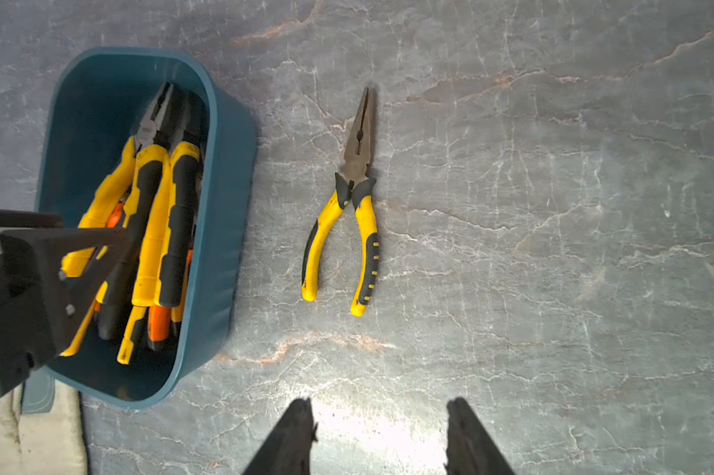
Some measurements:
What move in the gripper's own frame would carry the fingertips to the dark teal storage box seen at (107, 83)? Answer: 232 mm to the left, 61 mm up and 248 mm forward from the fingertips.
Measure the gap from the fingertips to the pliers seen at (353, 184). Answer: My estimate: 186 mm.
